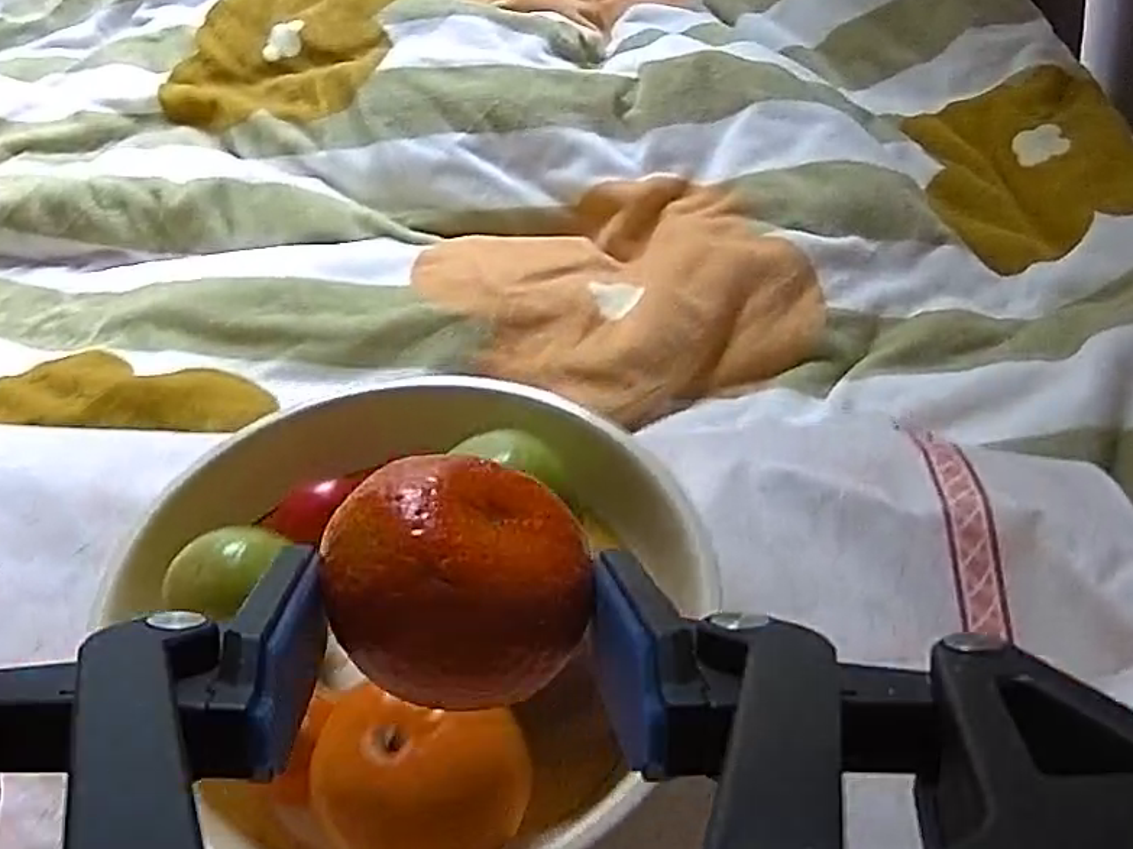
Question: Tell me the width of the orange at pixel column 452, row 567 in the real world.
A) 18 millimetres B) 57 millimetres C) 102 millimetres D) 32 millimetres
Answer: D

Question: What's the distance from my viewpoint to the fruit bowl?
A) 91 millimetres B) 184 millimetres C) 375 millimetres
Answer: C

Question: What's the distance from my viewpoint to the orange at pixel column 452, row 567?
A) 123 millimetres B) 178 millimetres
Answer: A

